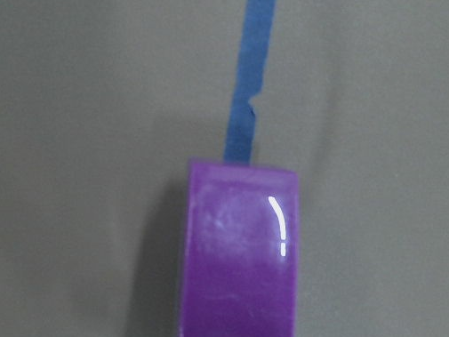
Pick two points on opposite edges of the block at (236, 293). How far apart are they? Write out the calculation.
Actual size ≈ 3.2 cm
Edges: (182, 290), (295, 298)
Size in pixels = √((295 − 182)² + (298 − 290)²) = 113 px
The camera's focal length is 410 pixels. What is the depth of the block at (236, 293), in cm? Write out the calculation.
Distance = focal length × actual size / size in pixels = 410 × 3.2 / 113 = 11.6 cm
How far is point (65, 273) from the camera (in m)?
0.154
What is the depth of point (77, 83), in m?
0.142
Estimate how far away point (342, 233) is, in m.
0.155
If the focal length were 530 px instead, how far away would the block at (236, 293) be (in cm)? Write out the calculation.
Distance = focal length × actual size / size in pixels = 530 × 3.2 / 113 = 15.0 cm
